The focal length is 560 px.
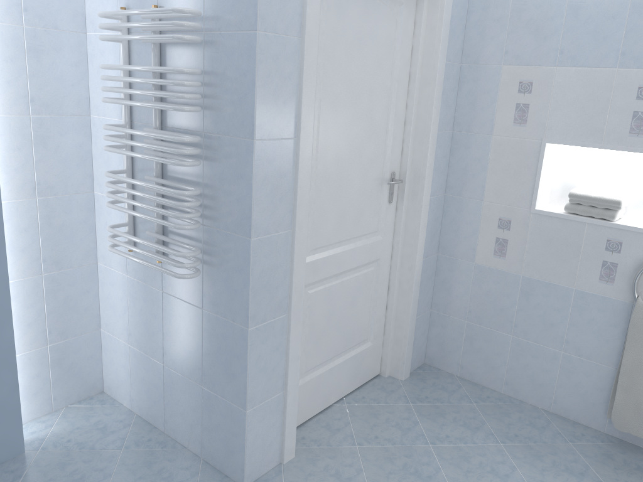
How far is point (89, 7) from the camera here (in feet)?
7.41

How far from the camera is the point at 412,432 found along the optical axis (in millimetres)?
2580

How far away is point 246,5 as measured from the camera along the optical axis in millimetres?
1725

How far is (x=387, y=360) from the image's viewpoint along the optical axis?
3.03m

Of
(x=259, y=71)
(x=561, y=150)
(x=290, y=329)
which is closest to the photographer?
(x=259, y=71)

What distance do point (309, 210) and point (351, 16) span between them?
0.80 metres

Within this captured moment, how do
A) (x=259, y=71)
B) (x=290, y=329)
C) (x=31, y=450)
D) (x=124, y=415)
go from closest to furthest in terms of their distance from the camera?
(x=259, y=71)
(x=290, y=329)
(x=31, y=450)
(x=124, y=415)

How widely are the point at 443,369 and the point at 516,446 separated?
2.33 ft

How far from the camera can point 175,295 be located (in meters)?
2.23

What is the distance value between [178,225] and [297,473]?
1122 millimetres

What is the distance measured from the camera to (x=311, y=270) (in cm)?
238

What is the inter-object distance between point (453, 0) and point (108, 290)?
6.86 ft

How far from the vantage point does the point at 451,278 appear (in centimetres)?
304

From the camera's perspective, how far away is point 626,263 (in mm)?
2481

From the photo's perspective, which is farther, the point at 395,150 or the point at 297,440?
the point at 395,150

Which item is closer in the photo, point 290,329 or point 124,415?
point 290,329

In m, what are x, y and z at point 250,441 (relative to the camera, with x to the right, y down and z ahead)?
(-0.27, 0.76, 2.12)

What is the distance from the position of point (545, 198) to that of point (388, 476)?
154 centimetres

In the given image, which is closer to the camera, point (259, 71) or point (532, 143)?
point (259, 71)

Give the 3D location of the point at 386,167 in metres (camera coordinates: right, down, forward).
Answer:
(0.31, -0.35, 2.69)

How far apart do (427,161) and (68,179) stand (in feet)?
5.36

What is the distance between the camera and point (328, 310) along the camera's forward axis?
2.55 metres

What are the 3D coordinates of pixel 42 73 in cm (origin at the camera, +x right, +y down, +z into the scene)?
(-110, -66, 220)
